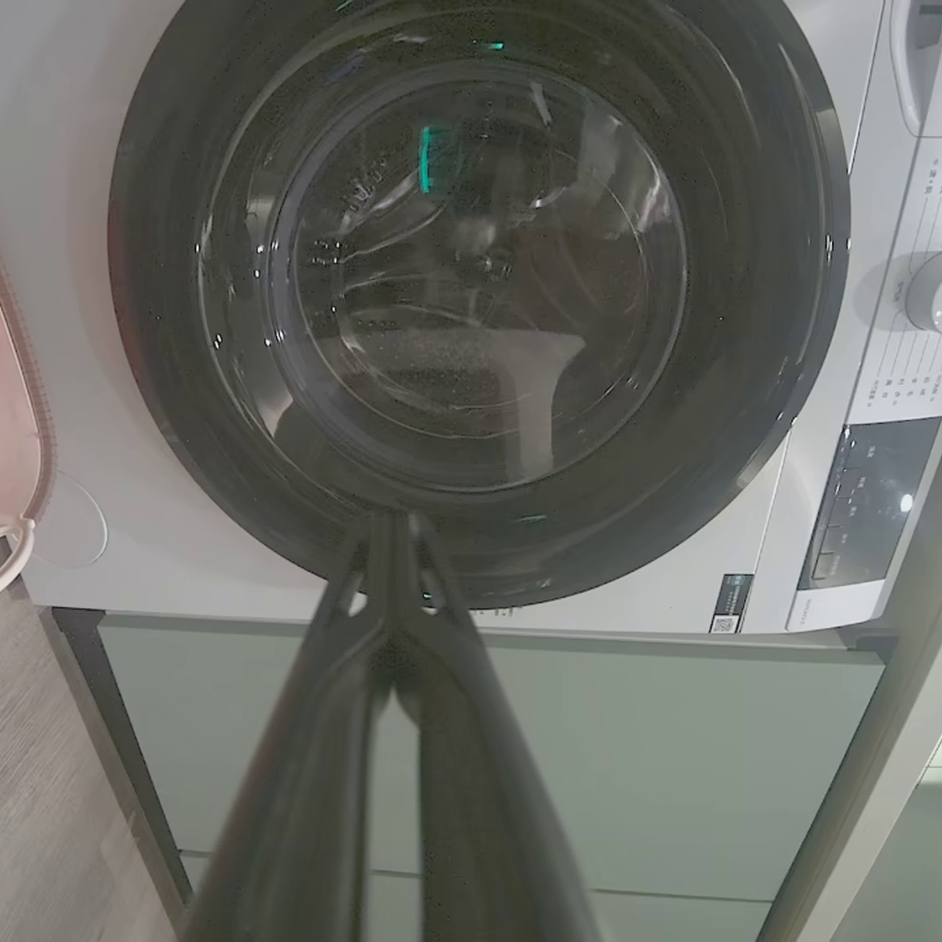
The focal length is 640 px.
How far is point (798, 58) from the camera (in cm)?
35.4
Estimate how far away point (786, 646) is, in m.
0.614
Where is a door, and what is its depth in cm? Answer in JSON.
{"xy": [476, 288], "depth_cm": 49.1}
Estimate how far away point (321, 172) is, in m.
0.459
